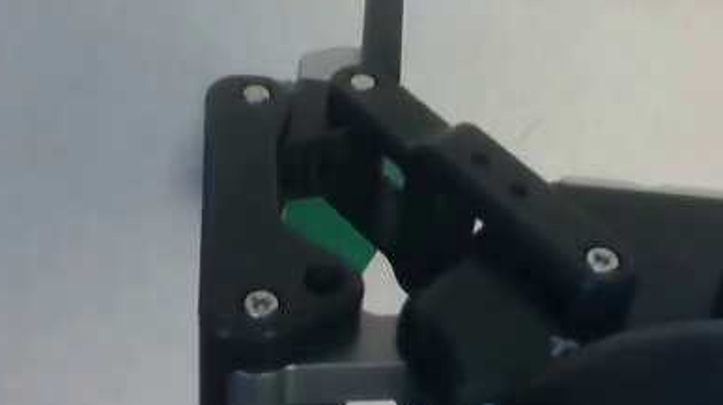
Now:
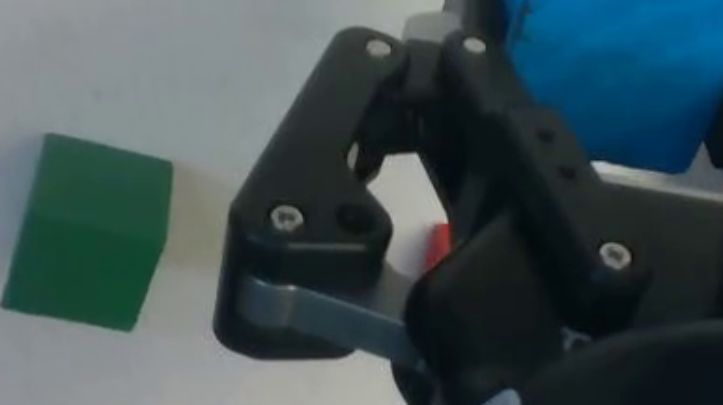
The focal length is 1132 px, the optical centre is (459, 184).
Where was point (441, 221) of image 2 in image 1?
hidden
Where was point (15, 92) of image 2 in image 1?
[265, 36]
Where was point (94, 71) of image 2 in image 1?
[347, 25]
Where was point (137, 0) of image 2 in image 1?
out of view
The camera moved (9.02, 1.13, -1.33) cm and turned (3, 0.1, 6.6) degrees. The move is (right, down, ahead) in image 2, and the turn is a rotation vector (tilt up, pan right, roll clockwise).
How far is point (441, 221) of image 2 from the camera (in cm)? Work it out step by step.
Match in image 1: hidden, so can't triangulate
Estimated depth ≈ 49.5 cm
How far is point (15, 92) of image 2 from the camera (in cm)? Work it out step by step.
Match in image 1: (265, 36)
Lens distortion: small
Without the rotation = (265, 36) rotated by (-3, -0.1, -6.6) degrees = (252, 119)
Shift in x = 252 - 15 = 237 px
Pixels from centre = 252 - 459 = -207 px
Depth = (focal length * move right - pixels from centre * move ahead) / shift = (1132 * 9.02 - (-207) * (-1.33)) / 237 = (10210.64 - 275.31) / 237 = 9935.33 / 237 = 41.9 cm
